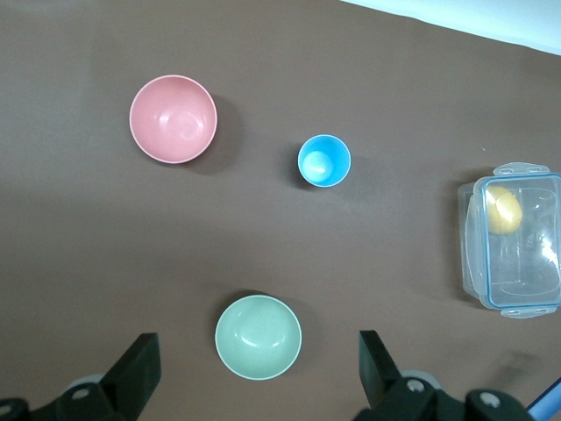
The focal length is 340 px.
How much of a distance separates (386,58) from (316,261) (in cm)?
36.5

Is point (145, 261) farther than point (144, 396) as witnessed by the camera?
Yes

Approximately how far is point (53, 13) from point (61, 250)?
1.308 feet

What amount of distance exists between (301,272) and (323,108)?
28.1 cm

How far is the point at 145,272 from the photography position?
0.577m

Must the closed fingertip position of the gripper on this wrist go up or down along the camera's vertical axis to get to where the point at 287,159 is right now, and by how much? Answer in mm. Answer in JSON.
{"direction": "up", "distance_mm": 149}

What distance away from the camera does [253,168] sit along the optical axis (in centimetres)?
57.4

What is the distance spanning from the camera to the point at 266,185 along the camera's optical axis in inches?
22.63

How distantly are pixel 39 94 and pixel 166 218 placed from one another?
0.299 m

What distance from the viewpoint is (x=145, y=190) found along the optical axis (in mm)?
573

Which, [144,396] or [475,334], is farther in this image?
[475,334]

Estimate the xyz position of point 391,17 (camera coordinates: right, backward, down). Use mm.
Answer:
(185, -570, -329)

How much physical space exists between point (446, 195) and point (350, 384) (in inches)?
14.46

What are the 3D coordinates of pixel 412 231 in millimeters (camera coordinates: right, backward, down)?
(222, -579, 34)

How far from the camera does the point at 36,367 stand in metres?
0.579

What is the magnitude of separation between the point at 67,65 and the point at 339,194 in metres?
0.508

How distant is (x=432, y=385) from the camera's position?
0.106 meters

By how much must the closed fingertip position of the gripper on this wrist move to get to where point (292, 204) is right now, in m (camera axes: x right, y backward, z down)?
(0.027, -0.412, -0.072)

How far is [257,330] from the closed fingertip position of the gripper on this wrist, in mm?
430

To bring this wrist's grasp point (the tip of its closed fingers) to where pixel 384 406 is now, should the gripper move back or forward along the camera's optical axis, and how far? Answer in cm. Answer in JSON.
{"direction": "back", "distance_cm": 7.1}

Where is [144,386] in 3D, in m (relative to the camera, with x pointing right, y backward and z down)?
(-0.054, -0.132, 0.068)

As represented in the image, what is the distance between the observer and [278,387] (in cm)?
58.7

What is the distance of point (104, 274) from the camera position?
1.890ft

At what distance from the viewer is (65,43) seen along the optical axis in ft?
1.857
